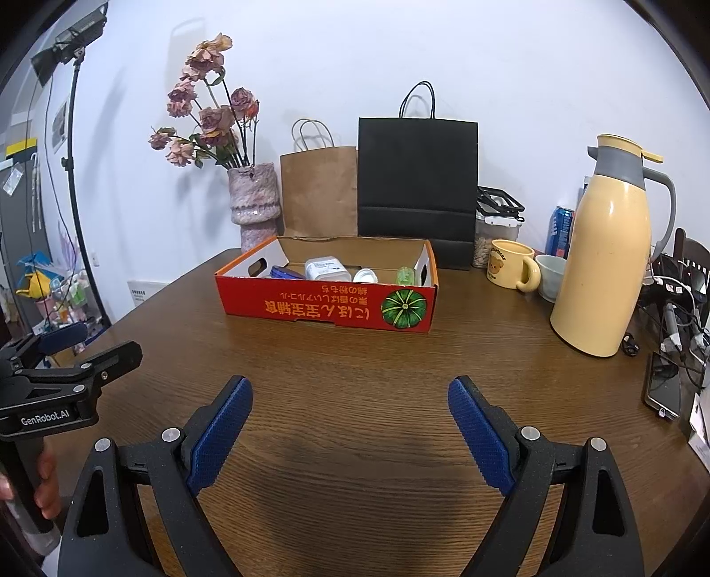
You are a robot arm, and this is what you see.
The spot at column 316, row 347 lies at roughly 33.6 cm from the camera.
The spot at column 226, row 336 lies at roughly 35.8 cm from the camera.
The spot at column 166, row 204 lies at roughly 77.6 cm from the camera.
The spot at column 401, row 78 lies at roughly 48.0 cm from the camera.
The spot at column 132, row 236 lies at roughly 88.4 cm from the camera.
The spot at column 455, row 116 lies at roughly 49.9 cm from the camera.
